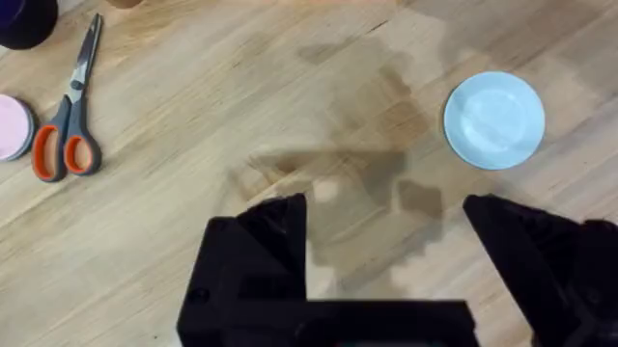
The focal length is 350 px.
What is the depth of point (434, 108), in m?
0.418
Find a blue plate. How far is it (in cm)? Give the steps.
Pixel: (494, 121)
Endpoints: (442, 120), (545, 120)
Apparent size = 545 - 442 = 103 px
True size: about 11.7 cm
Depth = focal length * true size / apparent size = 350 * 11.7 / 103 = 39.8 cm
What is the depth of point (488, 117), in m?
0.411
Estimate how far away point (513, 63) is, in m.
0.417
